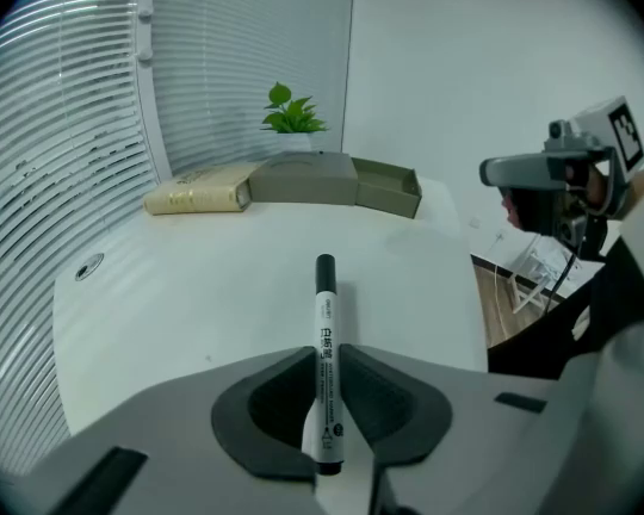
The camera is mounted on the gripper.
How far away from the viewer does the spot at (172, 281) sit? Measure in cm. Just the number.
16.3
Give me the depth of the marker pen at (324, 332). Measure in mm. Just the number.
117
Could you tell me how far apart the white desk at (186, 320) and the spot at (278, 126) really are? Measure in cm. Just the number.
50.5
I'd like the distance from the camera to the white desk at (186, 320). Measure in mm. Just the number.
133
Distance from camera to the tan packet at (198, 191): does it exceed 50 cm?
nope
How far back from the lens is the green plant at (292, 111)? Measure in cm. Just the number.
43.6
